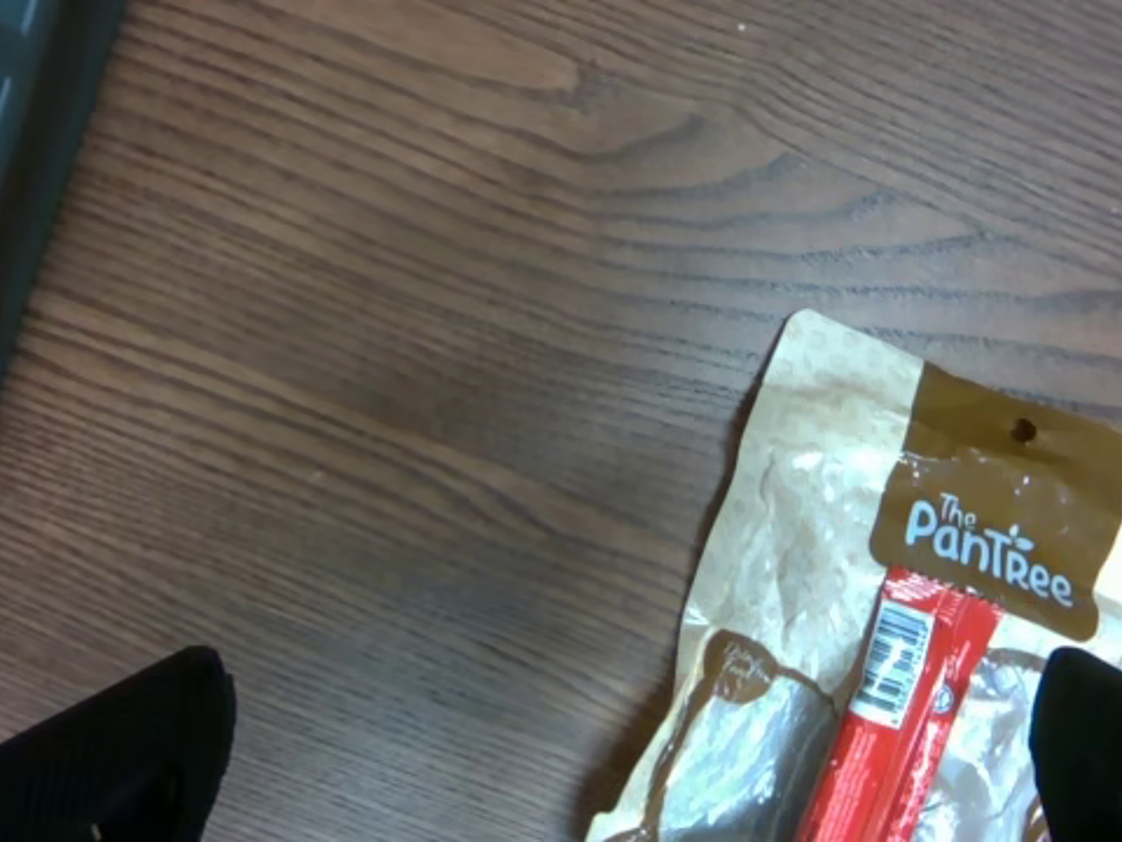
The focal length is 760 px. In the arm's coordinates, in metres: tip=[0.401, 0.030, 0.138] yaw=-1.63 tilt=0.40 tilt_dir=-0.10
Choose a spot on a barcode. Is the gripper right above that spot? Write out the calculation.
Barcode: pixel (903, 627)
Where the gripper would land: (610, 503)
Offset right in the picture: about 0.082 m
Offset up in the picture: about -0.029 m
Picture right, in the arm's axes = (cos(yaw), sin(yaw)) = (cos(-1.63), sin(-1.63)) = (-0.059, -0.998)
Picture up, in the arm's axes = (-sin(yaw), cos(yaw)) = (0.998, -0.059)
Move = offset right * picture right + offset up * picture up = 0.082 * (-0.059, -0.998) + (-0.029) * (0.998, -0.059) = (-0.034, -0.080) m
Target = tip + move = (0.401, 0.030) + (-0.034, -0.080) = (0.367, -0.050) m
Length of the move = sqrt((-0.034)^2 + (-0.080)^2) = 0.087 m
Lined up (within 0.02 m)? 0.087 >= 0.02, so no
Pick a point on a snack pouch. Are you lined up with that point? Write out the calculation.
Snack pouch: pixel (908, 471)
Where the gripper would land: (610, 503)
Offset right in the picture: about 0.086 m
Offset up in the picture: about 0.013 m
Picture right, in the arm's axes = (cos(yaw), sin(yaw)) = (cos(-1.63), sin(-1.63)) = (-0.059, -0.998)
Picture up, in the arm's axes = (-sin(yaw), cos(yaw)) = (0.998, -0.059)
Move = offset right * picture right + offset up * picture up = 0.086 * (-0.059, -0.998) + 0.013 * (0.998, -0.059) = (0.008, -0.087) m
Target = tip + move = (0.401, 0.030) + (0.008, -0.087) = (0.409, -0.057) m
Length of the move = sqrt(0.008^2 + (-0.087)^2) = 0.087 m
Lined up (within 0.02 m)? 0.087 >= 0.02, so no
